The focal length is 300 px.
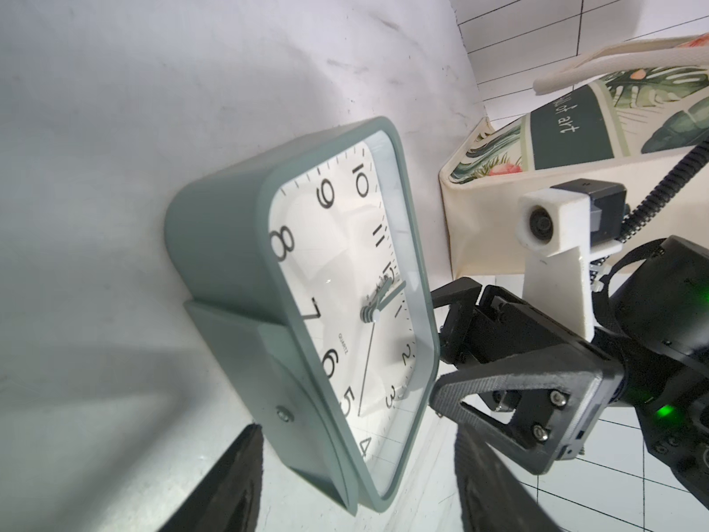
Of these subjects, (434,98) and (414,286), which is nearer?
(414,286)

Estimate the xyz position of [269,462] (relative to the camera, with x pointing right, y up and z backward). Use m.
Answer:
(-0.037, -0.081, -0.130)

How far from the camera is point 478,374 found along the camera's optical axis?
0.15m

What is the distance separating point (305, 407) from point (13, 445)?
0.07 metres

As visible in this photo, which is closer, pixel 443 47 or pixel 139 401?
pixel 139 401

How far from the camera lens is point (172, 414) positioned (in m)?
0.10

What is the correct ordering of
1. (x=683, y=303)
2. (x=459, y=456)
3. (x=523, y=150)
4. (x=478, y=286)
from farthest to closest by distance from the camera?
(x=523, y=150) > (x=478, y=286) > (x=683, y=303) > (x=459, y=456)

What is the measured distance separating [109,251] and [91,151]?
2.4 cm

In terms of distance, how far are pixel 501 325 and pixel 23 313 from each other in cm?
23.1

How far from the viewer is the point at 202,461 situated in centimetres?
10.5

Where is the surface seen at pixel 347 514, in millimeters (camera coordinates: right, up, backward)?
(-5, -143, -183)

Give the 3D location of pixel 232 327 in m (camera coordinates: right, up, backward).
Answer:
(-0.036, -0.017, -0.087)

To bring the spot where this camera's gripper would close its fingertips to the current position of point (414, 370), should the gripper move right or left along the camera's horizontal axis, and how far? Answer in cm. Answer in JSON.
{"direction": "right", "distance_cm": 3.7}

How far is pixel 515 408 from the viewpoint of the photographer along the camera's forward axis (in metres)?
0.17

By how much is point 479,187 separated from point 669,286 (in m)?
0.17

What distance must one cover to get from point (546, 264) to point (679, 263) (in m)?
0.06

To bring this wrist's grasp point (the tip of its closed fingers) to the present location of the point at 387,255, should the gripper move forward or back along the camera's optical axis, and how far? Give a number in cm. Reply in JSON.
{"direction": "forward", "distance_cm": 5.4}

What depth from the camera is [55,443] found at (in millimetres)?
73

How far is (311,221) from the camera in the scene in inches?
3.72

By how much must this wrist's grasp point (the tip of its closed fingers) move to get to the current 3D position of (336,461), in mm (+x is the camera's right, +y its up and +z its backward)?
(-6, -14, -11)

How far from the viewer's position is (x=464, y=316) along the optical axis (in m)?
0.23

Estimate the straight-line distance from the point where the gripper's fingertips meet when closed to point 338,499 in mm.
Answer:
40

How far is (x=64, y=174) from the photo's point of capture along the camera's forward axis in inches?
2.86

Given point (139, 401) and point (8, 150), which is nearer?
point (8, 150)

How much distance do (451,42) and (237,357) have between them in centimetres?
42.0

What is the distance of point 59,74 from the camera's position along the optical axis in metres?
0.07

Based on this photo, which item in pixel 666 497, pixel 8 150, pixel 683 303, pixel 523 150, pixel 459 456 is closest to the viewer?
pixel 8 150
